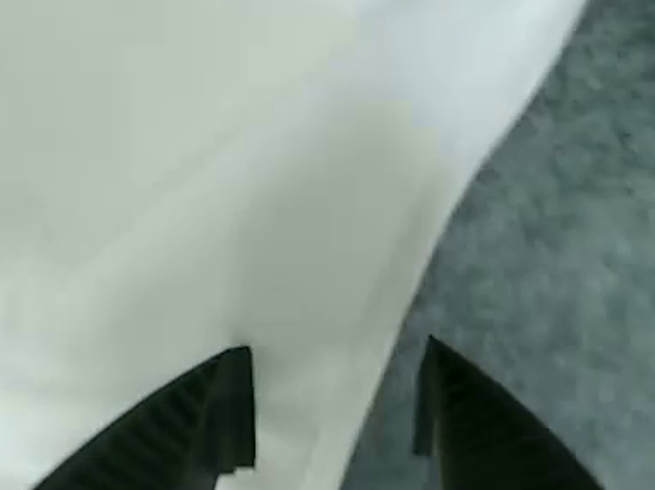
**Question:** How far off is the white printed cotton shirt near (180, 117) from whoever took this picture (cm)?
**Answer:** Estimated at 12.7 centimeters.

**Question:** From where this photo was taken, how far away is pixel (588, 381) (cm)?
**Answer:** 15.1 centimeters.

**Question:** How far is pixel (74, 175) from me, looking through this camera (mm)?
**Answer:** Close to 130 millimeters.

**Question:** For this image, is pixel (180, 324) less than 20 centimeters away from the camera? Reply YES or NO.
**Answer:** YES

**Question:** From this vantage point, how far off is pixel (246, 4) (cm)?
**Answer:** Around 12.2 centimeters.

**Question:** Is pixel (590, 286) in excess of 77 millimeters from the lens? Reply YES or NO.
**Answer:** YES

